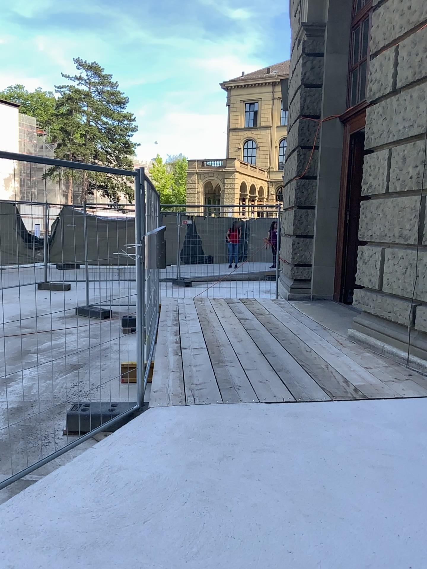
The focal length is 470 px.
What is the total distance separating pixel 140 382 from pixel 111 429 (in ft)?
1.29

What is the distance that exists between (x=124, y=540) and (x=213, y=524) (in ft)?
1.35

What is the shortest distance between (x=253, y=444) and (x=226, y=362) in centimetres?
164

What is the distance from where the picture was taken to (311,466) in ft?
8.82

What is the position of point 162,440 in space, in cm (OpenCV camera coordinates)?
(-32, 102, 298)

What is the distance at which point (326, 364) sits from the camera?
4.46 m

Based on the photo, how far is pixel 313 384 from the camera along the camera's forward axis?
3.98m

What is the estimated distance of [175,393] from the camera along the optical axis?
3820 millimetres

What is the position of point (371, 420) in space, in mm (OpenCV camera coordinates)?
(1099, 982, 3275)

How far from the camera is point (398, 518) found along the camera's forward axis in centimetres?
226

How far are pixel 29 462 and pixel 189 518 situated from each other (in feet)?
4.90

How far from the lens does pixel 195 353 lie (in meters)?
4.85

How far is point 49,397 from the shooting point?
4.24 meters

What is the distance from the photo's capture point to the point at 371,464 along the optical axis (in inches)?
107

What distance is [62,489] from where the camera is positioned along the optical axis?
98.5 inches

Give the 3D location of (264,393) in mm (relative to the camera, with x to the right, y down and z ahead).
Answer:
(417, 923, 3793)
